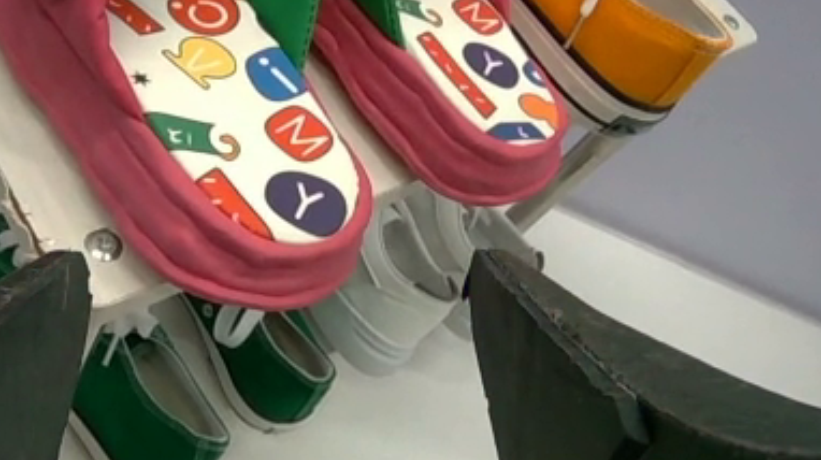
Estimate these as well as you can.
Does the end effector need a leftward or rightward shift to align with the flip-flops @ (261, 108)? left
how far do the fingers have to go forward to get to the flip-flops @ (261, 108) 4.2 in
